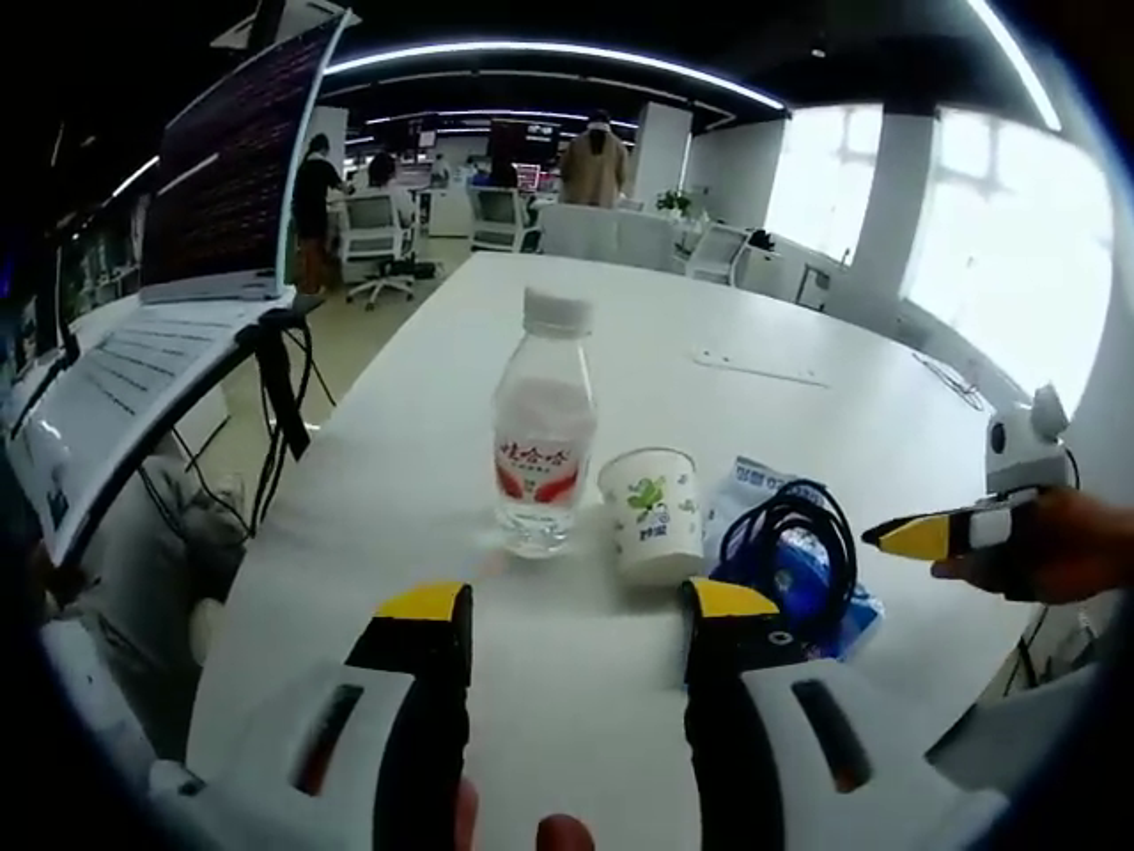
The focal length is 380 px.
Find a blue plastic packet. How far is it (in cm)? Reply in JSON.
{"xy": [801, 566], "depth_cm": 21.3}
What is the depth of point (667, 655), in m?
0.19
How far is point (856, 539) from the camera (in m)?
0.28
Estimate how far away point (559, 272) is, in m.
0.85
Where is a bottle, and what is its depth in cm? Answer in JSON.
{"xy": [544, 403], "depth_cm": 16.9}
